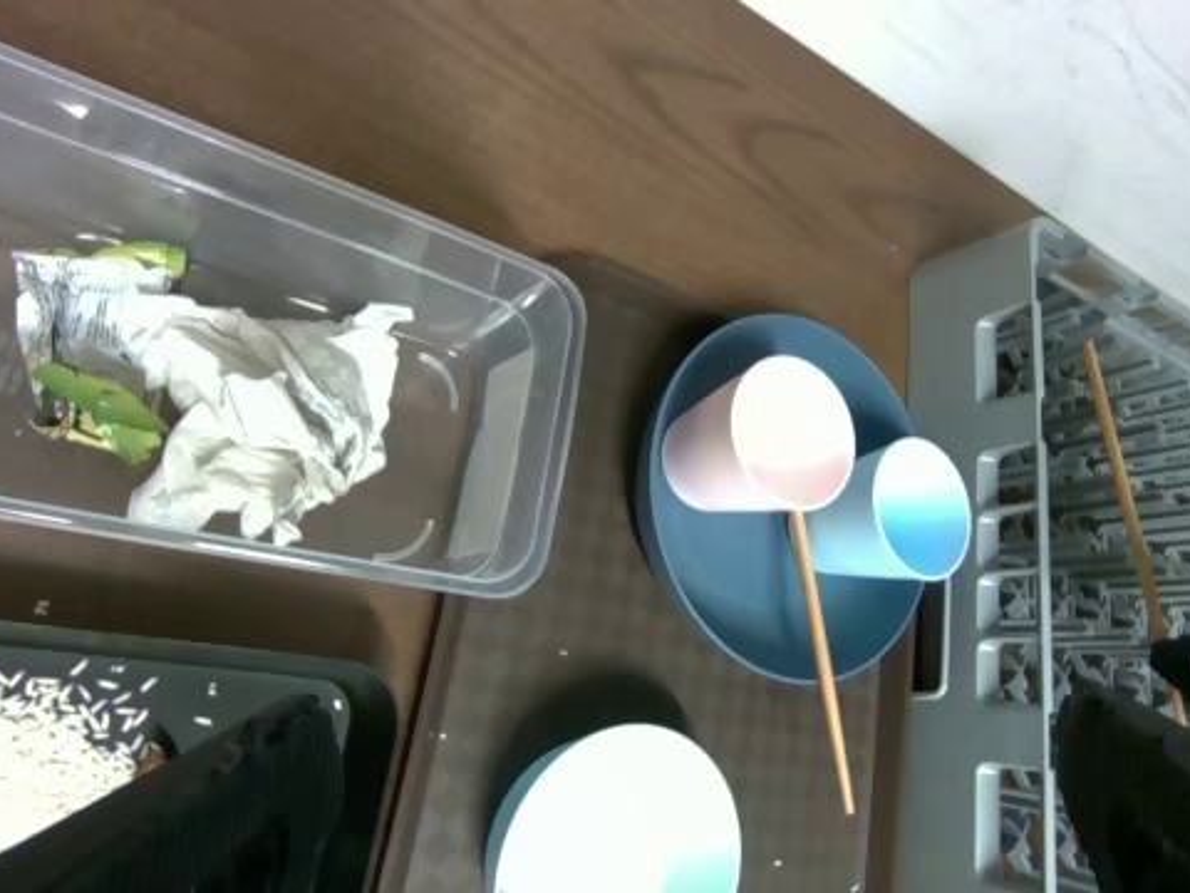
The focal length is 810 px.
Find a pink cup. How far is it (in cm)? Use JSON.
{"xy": [762, 445], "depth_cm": 38.7}
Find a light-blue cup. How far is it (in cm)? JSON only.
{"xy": [876, 519], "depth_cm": 40.7}
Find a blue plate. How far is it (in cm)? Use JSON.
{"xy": [722, 559], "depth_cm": 45.8}
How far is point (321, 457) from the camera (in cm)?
30.1
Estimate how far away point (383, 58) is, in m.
0.405
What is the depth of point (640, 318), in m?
0.459
